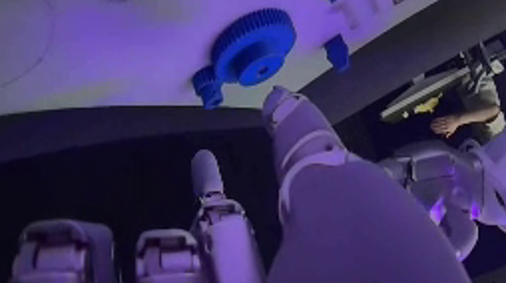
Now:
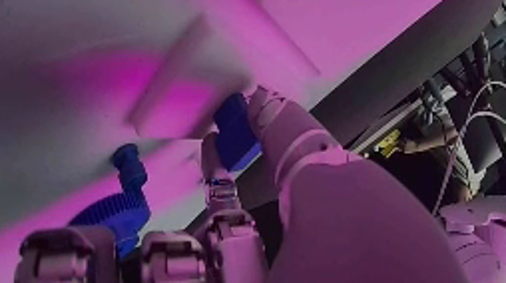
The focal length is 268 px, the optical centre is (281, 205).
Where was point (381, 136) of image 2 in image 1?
[420, 99]
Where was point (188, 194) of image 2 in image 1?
[306, 55]
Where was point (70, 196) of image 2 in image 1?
out of view
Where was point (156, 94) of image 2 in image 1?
out of view
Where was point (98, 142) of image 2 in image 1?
out of view
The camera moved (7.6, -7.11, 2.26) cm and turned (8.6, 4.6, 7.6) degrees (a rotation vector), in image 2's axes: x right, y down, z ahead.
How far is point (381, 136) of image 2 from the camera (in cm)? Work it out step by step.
Same point in image 1: (420, 99)
Lens distortion: too large to triangulate
Estimated depth ≈ 161.4 cm
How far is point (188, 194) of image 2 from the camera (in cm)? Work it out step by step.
Same point in image 1: (306, 55)
Lens distortion: too large to triangulate
Estimated depth ≈ 23.7 cm
